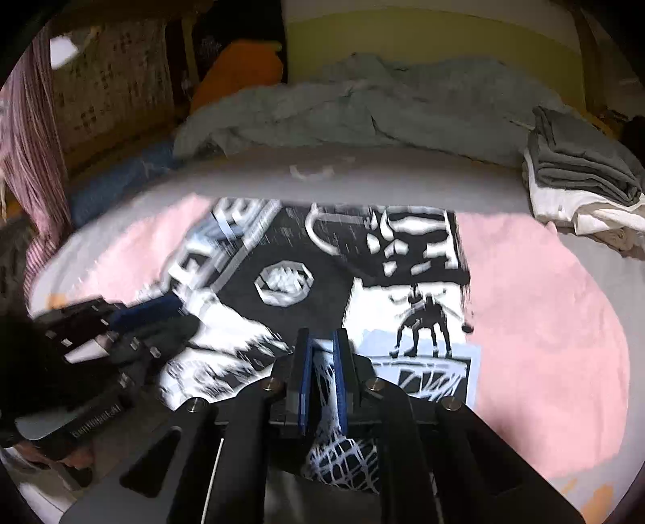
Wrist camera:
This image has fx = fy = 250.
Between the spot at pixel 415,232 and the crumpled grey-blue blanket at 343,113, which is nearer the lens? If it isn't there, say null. the spot at pixel 415,232
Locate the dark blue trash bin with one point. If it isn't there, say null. null
